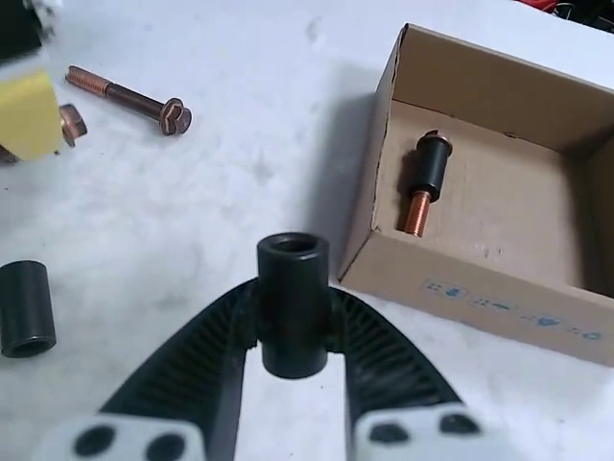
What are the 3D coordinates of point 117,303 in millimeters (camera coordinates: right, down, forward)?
(-82, 30, 180)

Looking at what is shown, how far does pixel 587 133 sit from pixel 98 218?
0.908 feet

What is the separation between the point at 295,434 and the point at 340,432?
0.059ft

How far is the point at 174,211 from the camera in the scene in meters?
0.207

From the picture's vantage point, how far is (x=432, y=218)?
0.233 metres

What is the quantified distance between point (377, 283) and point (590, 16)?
163.1 cm

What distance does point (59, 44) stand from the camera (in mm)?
250

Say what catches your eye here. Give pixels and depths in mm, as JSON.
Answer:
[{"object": "cardboard box", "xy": [480, 279], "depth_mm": 171}]

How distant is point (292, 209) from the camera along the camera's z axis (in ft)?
0.721

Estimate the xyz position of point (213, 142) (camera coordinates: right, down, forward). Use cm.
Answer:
(-5.5, -4.8, 23.3)

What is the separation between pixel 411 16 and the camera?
1.089 ft

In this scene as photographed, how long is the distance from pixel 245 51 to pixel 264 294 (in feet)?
0.677

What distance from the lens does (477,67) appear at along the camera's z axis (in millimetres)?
247

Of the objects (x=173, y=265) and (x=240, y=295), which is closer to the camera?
(x=240, y=295)

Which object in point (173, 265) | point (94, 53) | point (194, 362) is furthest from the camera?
point (94, 53)

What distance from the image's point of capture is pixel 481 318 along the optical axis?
0.639 feet

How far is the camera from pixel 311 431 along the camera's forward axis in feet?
0.554

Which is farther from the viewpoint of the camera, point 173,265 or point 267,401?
point 173,265
